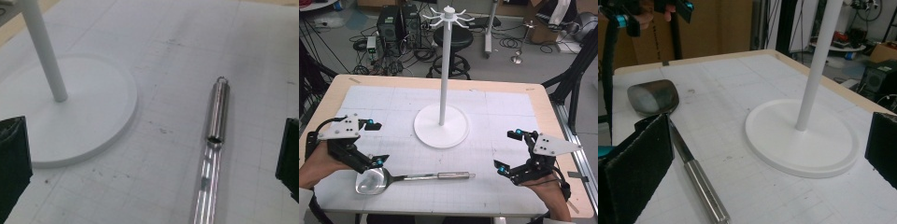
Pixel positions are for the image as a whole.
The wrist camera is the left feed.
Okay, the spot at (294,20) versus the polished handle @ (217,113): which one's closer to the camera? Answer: The polished handle @ (217,113)
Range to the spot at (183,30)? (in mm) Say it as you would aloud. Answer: Four hundred eighty-three millimetres
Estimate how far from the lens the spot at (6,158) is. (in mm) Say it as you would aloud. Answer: Seventy-one millimetres
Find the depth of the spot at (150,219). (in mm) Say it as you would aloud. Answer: Two hundred forty-nine millimetres
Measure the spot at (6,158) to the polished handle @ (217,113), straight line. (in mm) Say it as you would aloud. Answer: Two hundred ninety-one millimetres
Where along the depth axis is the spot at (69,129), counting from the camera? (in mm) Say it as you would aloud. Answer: Three hundred ten millimetres
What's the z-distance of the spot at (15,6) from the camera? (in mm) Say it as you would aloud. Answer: Two thousand twenty-three millimetres
